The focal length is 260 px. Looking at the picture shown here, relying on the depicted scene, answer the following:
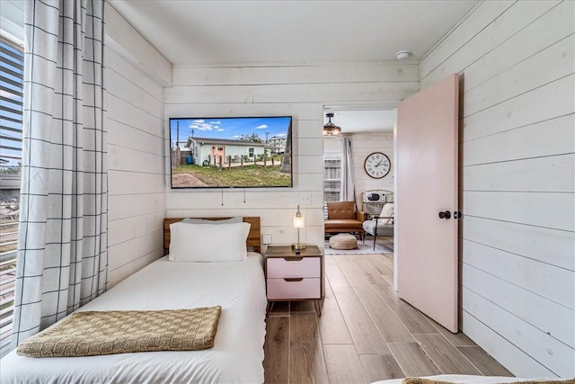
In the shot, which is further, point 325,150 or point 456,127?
point 325,150

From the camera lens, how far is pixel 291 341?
2051 mm

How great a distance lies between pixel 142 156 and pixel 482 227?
2843 mm

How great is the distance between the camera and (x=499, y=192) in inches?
68.8

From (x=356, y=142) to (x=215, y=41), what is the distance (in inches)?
189

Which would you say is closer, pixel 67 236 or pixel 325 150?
pixel 67 236

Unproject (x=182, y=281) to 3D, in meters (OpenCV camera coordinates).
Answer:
(-0.76, 0.65, 1.90)

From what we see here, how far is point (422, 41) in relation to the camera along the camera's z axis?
7.94 feet

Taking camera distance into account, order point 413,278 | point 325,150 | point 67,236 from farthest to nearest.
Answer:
1. point 325,150
2. point 413,278
3. point 67,236

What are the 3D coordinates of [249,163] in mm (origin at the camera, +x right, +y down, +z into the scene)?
(-402, -303, 2770)

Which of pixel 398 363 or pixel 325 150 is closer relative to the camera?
pixel 398 363

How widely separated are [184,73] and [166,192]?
1280 mm

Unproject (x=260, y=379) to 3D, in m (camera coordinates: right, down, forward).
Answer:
(-0.12, 0.85, 1.20)

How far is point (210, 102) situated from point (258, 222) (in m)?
1.38

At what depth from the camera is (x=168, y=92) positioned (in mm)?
2807

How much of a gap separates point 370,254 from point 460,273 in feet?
8.03

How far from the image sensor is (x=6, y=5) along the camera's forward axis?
4.37 feet

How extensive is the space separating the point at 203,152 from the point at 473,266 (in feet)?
8.55

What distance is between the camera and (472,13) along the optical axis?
1989 mm

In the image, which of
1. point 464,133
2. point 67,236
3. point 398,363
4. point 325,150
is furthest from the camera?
point 325,150

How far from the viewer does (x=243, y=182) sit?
2.79 m

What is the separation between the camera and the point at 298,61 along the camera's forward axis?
2.75m

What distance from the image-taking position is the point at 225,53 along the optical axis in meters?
2.59
